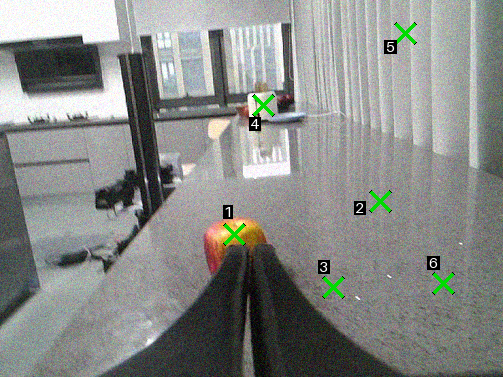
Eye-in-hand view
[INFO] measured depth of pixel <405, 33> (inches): 46.2
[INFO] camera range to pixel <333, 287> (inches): 15.8
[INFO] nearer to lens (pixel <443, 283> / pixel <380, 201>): pixel <443, 283>
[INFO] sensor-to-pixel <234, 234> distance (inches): 15.6
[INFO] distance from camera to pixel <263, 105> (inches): 88.0
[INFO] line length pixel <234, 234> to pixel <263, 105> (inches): 74.9
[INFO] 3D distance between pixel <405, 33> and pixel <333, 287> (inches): 40.3
